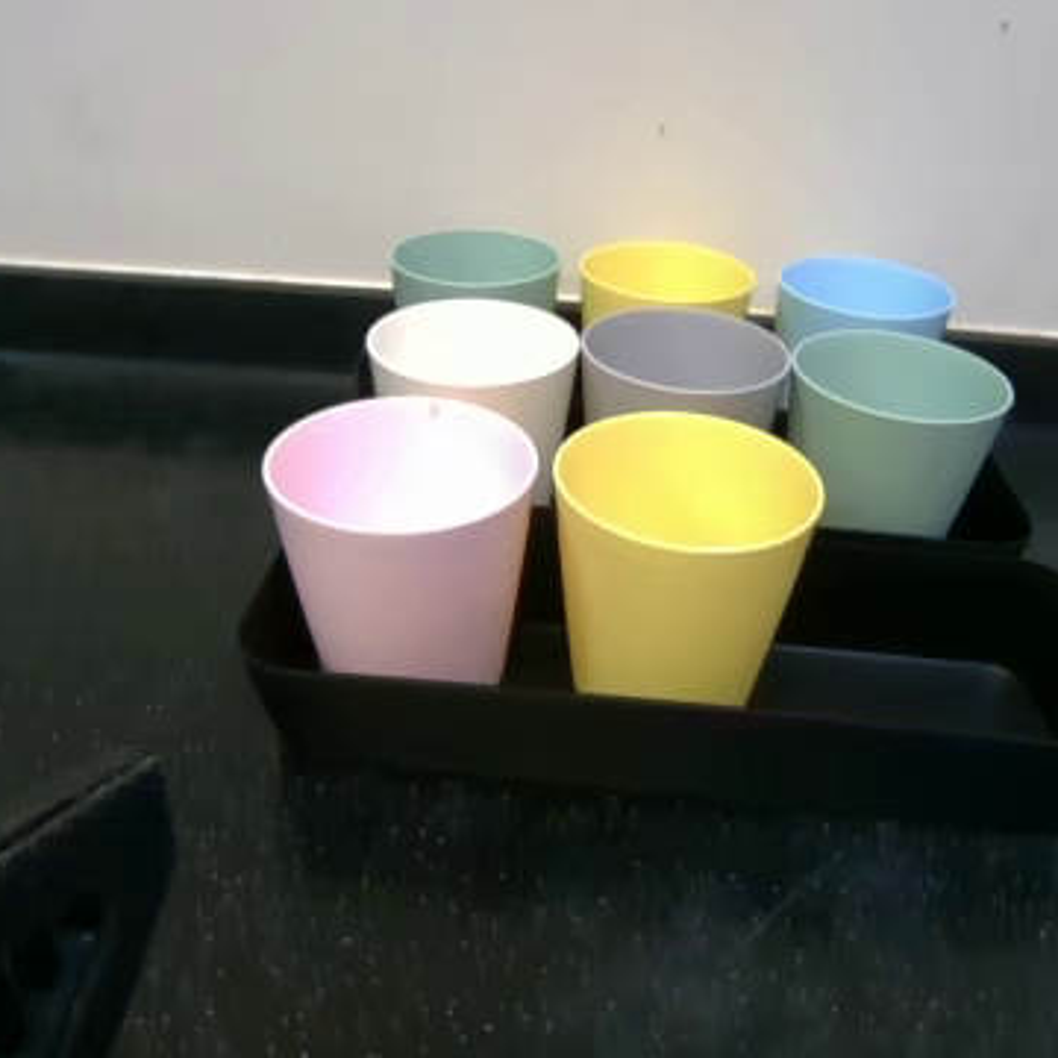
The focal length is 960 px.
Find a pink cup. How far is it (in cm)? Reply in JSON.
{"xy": [401, 542], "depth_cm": 24.1}
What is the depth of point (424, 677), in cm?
27.5
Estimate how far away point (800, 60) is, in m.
0.429
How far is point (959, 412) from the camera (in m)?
0.351
